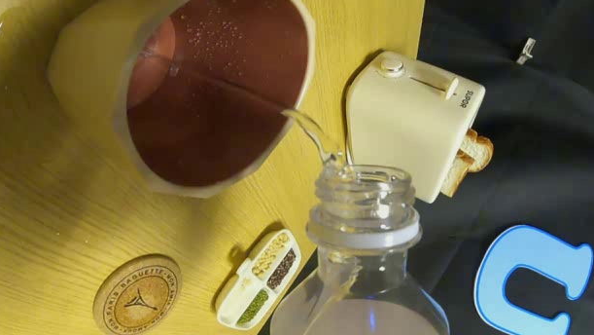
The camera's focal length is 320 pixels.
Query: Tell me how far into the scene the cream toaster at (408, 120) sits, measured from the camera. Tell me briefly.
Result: Roughly 36.0 centimeters.
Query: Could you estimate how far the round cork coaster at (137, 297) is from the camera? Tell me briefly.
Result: Roughly 22.5 centimeters from the viewpoint.
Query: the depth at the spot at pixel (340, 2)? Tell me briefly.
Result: Roughly 30.8 centimeters from the viewpoint.
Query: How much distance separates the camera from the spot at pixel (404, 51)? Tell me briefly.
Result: Estimated at 56.9 centimeters.
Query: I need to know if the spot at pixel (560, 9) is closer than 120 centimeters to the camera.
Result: yes
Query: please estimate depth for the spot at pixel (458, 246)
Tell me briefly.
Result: The spot at pixel (458, 246) sits about 60.4 centimeters away.
